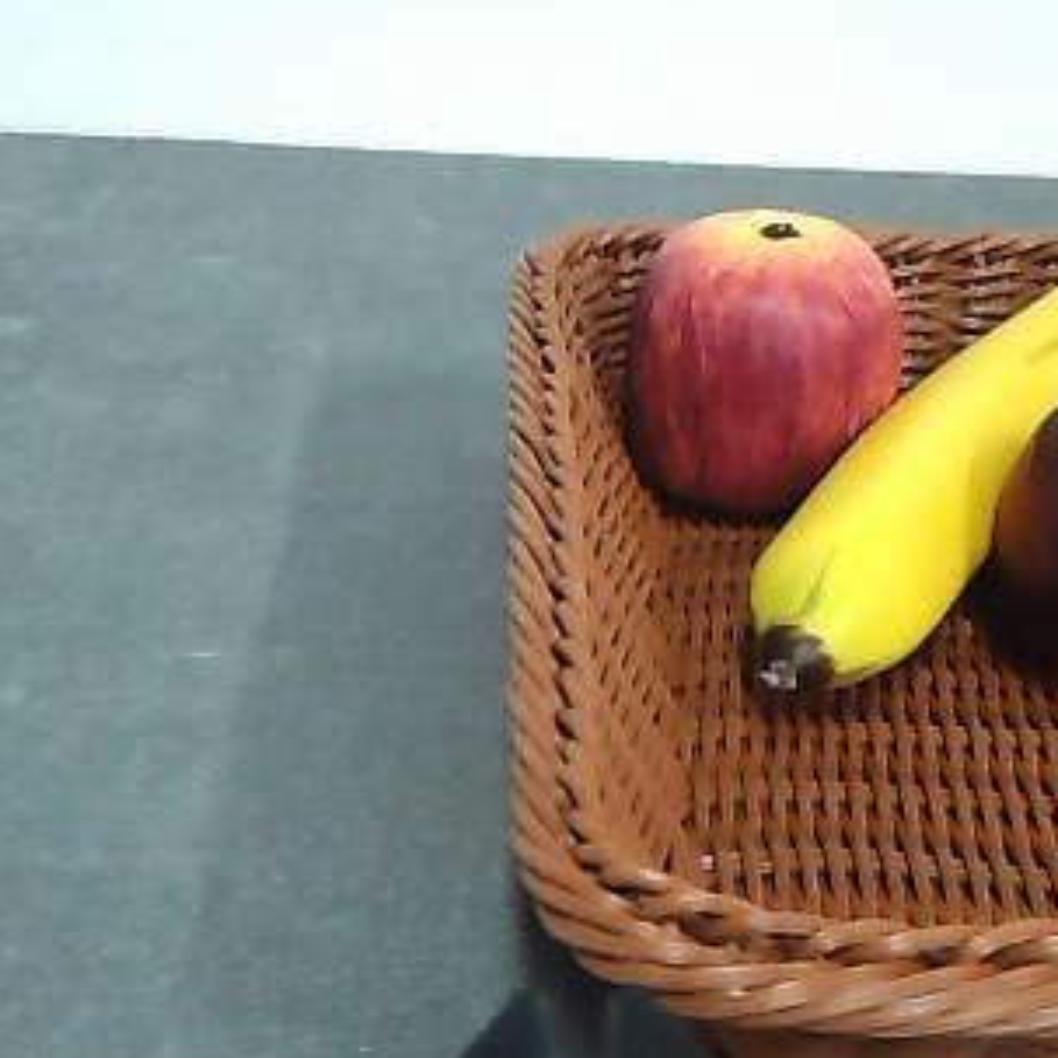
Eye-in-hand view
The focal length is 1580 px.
(1) Which side of the red apple, right or left from the camera's view, is nearer to the banana for a hand to reach in?
a: left
b: right
Solution: b
(2) If the camera had to face away from the wicker basket at pixel <1010, 972>, which way would it rotate, left or right?
a: left
b: right
Solution: a
(3) Pushing the banana from its left side in the image, would it travel toward the middle or the edge of the photo?
a: the edge
b: the middle
Solution: a
(4) To move the wicker basket at pixel <1010, 972> farther from the middle of the picture, which way would it have to go, right or left?
a: left
b: right
Solution: b
